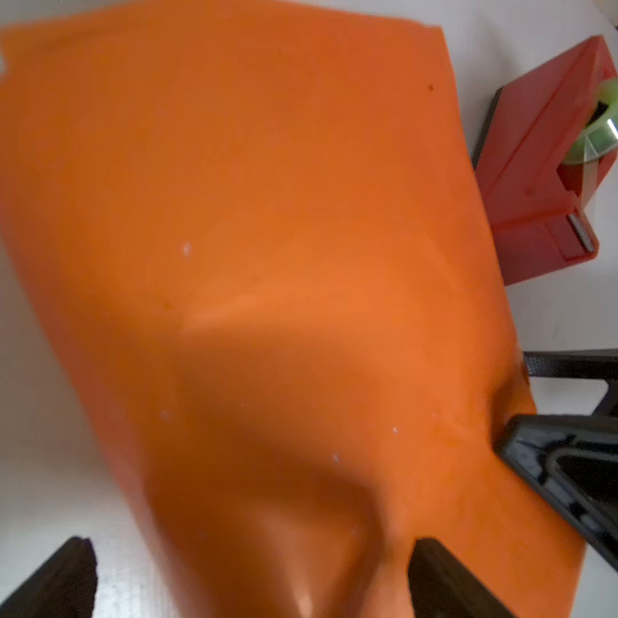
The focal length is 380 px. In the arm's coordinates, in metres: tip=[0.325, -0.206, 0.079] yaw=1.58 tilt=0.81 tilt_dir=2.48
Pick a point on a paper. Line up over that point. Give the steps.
Paper: pixel (242, 268)
Where the gripper would land: (158, 504)
Gap right in the image ≈ -0.012 m (as if seen from straight overhead; perspective puts the point's pixel right of the landing spot)
Gap up in the image ≈ 0.064 m
Image right, in the arm's axes = (cos(yaw), sin(yaw)) = (cos(1.58), sin(1.58)) = (-0.009, 1.000)
Image up, in the arm's axes = (-sin(yaw), cos(yaw)) = (-1.000, -0.009)
Move = gap right × image right + gap up × image up = -0.012 × (-0.009, 1.000) + 0.064 × (-1.000, -0.009) = (-0.064, -0.013) m
New position = tip + move = (0.325, -0.206) + (-0.064, -0.013) = (0.261, -0.219) m
Length of the move = √((-0.064)² + (-0.013)²) = 0.065 m
Lined up before moving (within 0.02 m)? 0.065 ≥ 0.02, so no
